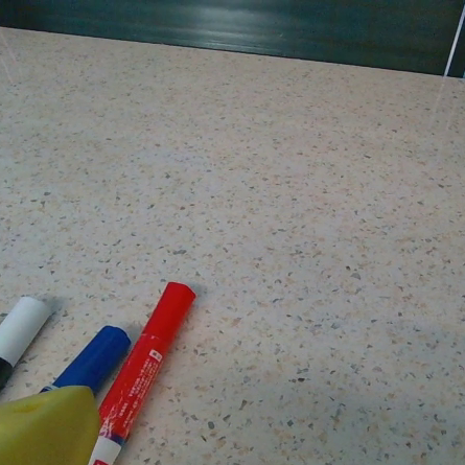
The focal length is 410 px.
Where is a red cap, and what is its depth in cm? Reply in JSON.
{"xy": [171, 308], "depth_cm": 19.3}
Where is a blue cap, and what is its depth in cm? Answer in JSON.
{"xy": [105, 352], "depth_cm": 17.6}
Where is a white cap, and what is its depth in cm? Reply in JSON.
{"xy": [12, 339], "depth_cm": 18.0}
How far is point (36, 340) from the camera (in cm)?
19.5
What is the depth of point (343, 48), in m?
0.407
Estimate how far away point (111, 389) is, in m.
0.167
